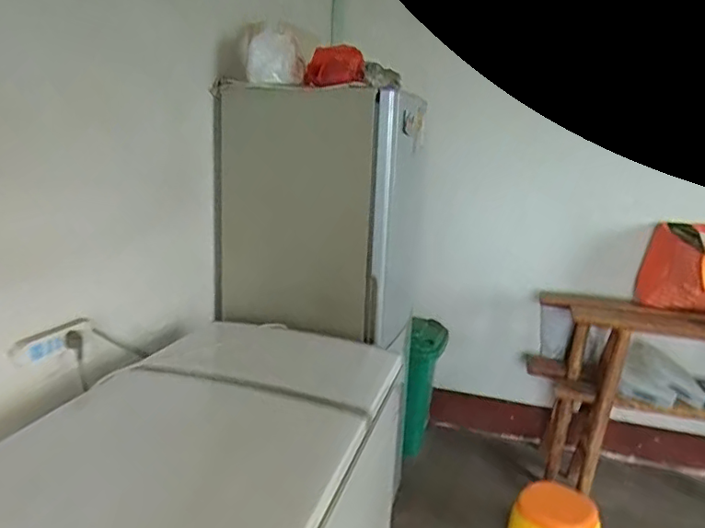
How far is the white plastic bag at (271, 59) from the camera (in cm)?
172.1
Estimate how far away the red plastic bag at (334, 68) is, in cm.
170.6
